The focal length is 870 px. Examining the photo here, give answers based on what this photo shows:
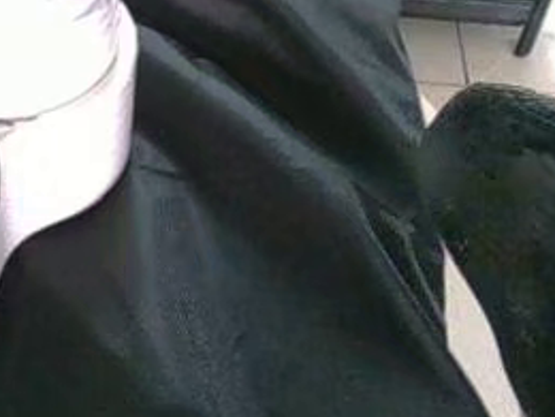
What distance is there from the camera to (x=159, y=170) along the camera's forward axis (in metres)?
0.231

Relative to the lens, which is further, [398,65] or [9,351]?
[398,65]

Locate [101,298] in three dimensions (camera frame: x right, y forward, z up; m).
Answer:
(-0.041, 0.203, -0.021)

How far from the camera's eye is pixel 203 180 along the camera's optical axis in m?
0.231

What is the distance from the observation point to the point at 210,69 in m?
0.252

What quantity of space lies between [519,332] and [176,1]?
0.205 meters

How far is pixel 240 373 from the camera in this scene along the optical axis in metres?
0.199

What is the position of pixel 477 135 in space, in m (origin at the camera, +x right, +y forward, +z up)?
(0.019, 0.090, 0.007)

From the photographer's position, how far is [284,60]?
0.840ft

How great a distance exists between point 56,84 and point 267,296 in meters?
0.075

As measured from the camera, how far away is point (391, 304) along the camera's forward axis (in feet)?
0.712

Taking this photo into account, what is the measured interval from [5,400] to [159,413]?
0.109ft

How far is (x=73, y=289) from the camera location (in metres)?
0.203

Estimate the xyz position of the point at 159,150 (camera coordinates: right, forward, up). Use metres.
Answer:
(-0.032, 0.236, 0.015)

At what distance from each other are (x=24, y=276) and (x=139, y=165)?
45 millimetres

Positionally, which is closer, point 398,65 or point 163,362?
point 163,362

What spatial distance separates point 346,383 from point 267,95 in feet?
0.283

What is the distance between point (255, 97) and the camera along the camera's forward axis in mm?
251

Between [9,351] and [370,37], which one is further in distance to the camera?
[370,37]

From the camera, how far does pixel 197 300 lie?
0.208m

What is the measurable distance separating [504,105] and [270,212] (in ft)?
0.465
